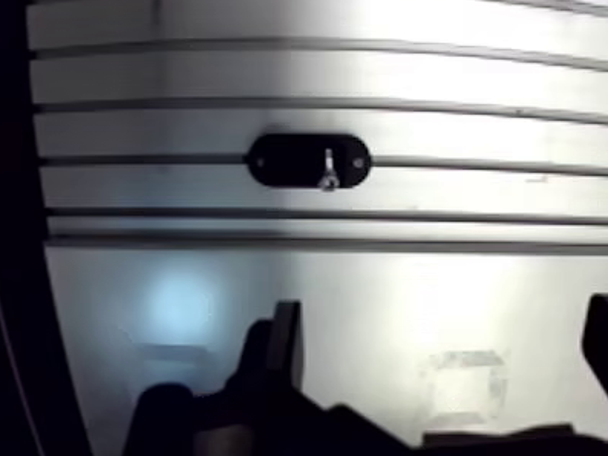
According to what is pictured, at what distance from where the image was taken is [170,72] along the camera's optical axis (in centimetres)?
47.8

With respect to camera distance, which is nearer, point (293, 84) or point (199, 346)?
point (293, 84)

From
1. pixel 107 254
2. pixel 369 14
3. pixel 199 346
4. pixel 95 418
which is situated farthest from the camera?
pixel 95 418

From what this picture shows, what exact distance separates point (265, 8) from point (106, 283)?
291mm

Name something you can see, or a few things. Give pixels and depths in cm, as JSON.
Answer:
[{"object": "black oval holder", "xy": [277, 159], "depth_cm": 49.4}, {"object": "desk", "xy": [463, 103], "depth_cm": 48.6}]

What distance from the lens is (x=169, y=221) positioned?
1.736 ft

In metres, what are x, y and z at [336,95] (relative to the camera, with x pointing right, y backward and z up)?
(0.026, -0.484, 0.111)

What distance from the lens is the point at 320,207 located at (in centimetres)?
52.1

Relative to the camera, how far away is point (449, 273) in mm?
534

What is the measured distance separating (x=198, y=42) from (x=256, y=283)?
0.22 m

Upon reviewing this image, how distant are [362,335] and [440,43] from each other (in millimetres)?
281

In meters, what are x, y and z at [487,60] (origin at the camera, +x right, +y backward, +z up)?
(0.154, -0.467, 0.143)

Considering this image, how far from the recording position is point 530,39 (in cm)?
45.8

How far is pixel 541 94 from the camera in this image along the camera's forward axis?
1.559ft

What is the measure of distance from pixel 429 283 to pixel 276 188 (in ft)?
0.55

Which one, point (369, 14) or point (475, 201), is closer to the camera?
point (369, 14)

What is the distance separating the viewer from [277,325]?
0.493 feet

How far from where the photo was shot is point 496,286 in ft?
1.76
